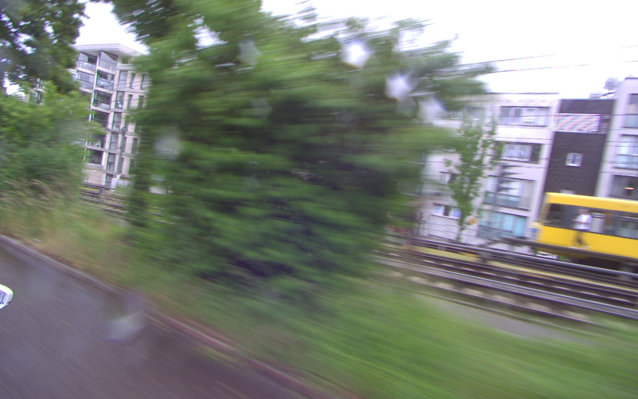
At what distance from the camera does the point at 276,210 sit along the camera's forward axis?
368 cm

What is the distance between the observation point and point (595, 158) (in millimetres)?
24109

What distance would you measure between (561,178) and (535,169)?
2.12m

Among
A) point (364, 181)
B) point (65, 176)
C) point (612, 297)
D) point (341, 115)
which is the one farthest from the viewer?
point (612, 297)

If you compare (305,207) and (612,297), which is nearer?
(305,207)

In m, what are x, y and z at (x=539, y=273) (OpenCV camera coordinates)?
(8.04, 2.30, 12.05)

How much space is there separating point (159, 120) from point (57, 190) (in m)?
5.20

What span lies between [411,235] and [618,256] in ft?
49.1

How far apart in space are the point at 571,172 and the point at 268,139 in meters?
28.7

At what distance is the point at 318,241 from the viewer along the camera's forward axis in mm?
4027

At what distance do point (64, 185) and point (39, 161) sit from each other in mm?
661

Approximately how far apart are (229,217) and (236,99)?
5.03ft

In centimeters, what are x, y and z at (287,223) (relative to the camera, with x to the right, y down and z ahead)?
(-36, 16, 365)

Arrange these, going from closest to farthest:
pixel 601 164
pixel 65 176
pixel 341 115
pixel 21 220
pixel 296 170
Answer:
pixel 341 115 → pixel 296 170 → pixel 21 220 → pixel 65 176 → pixel 601 164

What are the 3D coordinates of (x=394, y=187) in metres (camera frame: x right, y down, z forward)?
(0.73, -0.20, 3.22)

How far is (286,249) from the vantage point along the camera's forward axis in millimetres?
3540

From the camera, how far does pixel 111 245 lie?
5.96m

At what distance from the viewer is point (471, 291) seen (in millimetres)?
7813

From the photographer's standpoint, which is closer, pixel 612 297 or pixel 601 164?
pixel 612 297

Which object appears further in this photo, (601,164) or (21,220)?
(601,164)

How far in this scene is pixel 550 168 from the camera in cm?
2548

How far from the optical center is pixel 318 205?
3.60 m

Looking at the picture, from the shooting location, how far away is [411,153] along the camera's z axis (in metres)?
2.59
